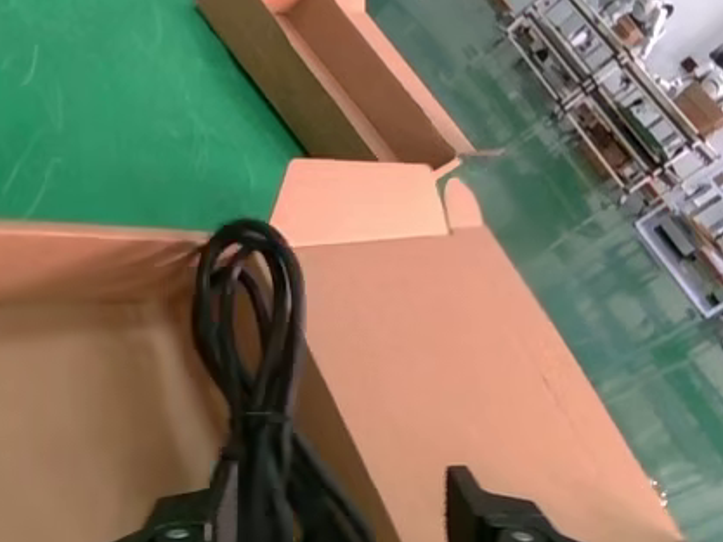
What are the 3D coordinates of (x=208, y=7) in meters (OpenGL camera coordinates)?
(-0.130, 0.225, -0.564)

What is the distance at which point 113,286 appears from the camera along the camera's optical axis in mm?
303

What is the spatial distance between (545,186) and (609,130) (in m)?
1.80

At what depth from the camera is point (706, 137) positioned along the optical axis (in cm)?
501.2

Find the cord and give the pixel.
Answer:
(259, 411)

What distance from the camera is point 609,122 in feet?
17.62

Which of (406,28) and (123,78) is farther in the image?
(406,28)

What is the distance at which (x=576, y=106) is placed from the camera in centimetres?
558.9

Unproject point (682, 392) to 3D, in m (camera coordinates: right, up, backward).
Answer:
(1.562, -0.589, -3.415)

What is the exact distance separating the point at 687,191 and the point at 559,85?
140.7 cm

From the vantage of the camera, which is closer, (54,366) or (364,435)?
(54,366)

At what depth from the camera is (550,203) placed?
3822 mm

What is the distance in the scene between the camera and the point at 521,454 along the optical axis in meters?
0.38

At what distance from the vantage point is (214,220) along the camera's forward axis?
16.50 inches

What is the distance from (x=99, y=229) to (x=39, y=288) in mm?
37

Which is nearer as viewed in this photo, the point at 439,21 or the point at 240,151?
the point at 240,151

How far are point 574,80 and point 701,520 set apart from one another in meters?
4.06

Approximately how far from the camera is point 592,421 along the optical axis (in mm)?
453
